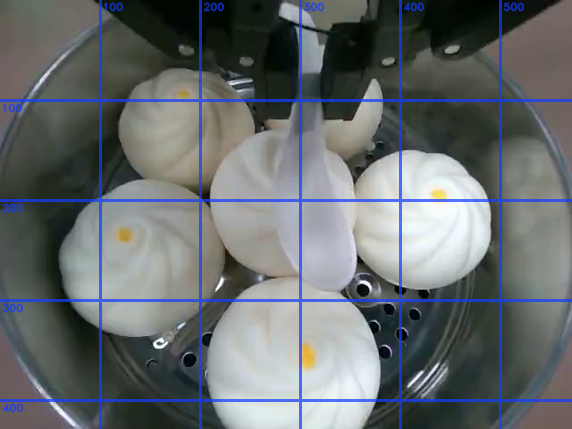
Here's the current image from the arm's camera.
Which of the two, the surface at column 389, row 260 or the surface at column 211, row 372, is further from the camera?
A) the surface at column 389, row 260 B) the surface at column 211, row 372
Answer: A
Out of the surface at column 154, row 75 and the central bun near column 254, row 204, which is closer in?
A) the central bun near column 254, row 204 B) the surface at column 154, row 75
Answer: A
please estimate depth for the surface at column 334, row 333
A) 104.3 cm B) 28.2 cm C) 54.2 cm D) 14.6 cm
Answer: D
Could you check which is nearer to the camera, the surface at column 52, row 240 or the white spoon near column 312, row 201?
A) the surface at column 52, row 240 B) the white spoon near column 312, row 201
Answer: B
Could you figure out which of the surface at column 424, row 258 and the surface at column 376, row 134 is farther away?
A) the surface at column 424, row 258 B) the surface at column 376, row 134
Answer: B
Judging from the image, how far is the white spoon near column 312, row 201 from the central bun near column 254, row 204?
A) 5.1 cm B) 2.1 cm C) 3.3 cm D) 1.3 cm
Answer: C
